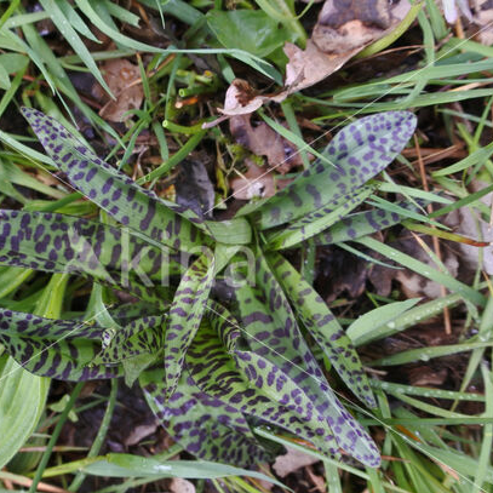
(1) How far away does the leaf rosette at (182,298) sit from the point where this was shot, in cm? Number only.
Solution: 24.2
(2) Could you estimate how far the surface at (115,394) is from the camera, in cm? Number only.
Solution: 27.8
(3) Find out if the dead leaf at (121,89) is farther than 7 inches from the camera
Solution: Yes.
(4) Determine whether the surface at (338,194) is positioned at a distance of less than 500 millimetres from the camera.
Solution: Yes.
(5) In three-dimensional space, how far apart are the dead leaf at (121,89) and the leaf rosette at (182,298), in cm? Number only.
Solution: 9.4
